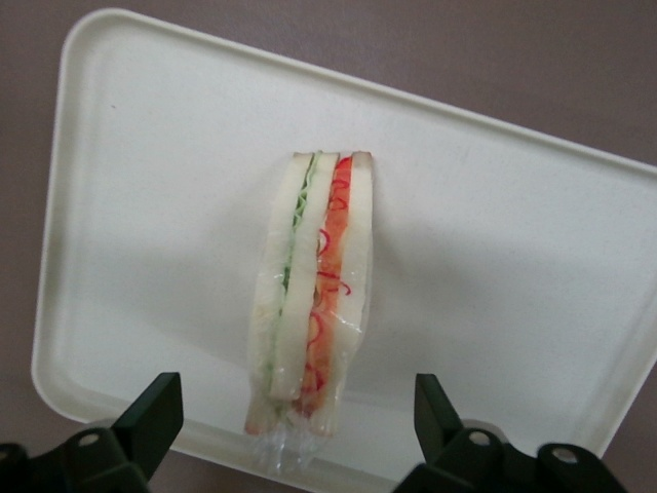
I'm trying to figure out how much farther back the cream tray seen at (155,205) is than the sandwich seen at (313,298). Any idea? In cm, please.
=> approx. 7.2 cm
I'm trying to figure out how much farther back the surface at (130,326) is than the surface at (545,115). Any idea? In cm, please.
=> approx. 5.0 cm
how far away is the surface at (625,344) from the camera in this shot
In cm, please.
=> approx. 24.6 cm
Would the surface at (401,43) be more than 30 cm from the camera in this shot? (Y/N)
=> N
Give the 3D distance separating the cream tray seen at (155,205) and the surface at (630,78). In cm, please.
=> approx. 27.9 cm
